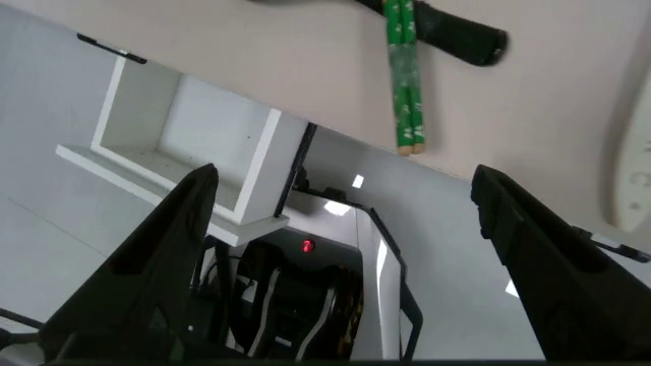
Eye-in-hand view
[request] Does the camera see the spot at pixel column 236, row 341 at a greater distance than the spot at pixel column 628, row 105?
[reply] yep
[request] Roughly how far is the spot at pixel column 372, row 323 from the spot at pixel column 294, row 86 in the actual scene, in m? Tell me briefly.
[reply] approx 0.624 m
[request] Give the depth of the spot at pixel column 30, row 114 relative to the camera. Measure in m. Tell me briefly.
[reply] It's roughly 1.270 m from the lens.
[request] Which one's further back, the spot at pixel column 202, row 298 or the spot at pixel column 372, row 323? Tell me briefly.
[reply] My answer is the spot at pixel column 202, row 298.
[request] Between the spot at pixel column 236, row 341 and the spot at pixel column 392, row 33, what's the distance, in m? Tell me briefly.
[reply] About 0.868 m, straight-line.
